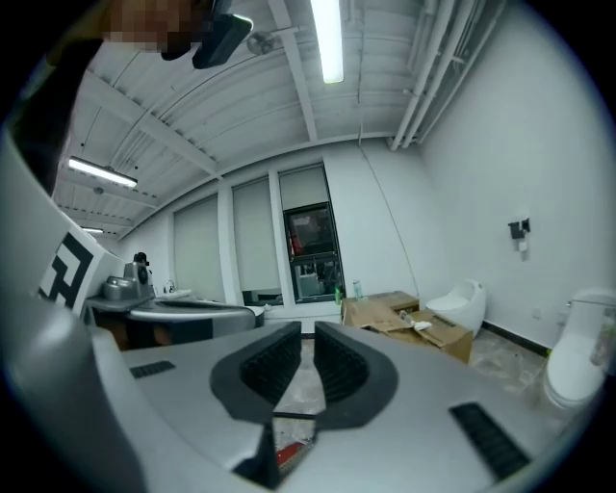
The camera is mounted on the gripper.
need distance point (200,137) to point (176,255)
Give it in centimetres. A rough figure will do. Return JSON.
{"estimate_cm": 238}

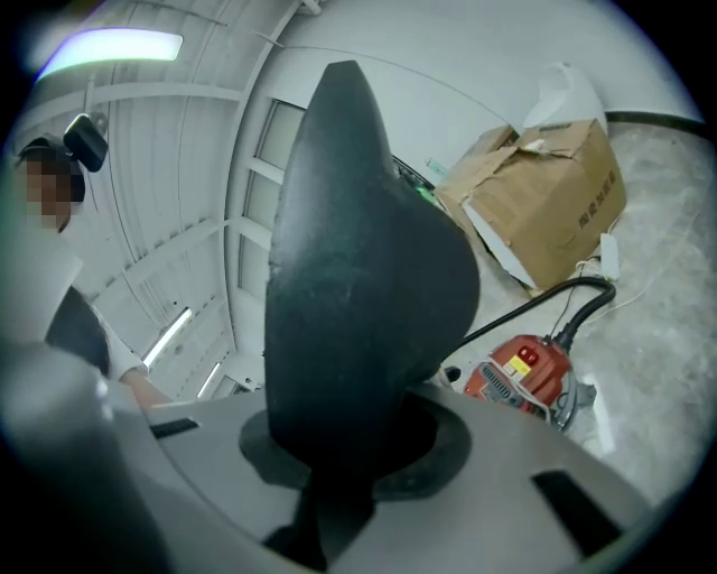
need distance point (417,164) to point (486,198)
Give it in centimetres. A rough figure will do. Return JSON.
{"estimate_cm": 114}

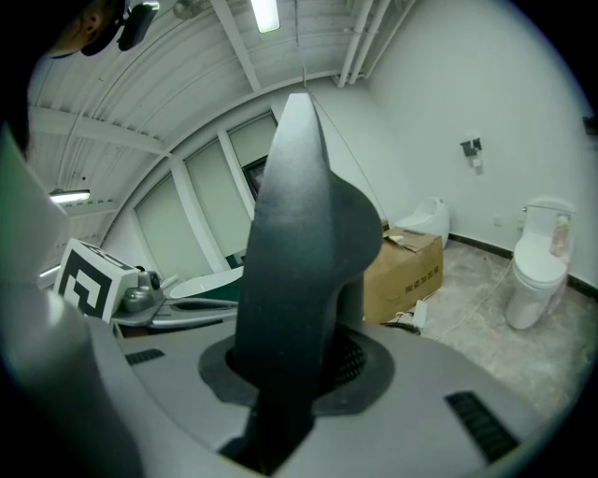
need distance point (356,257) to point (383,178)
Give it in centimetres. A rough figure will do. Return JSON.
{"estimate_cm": 214}

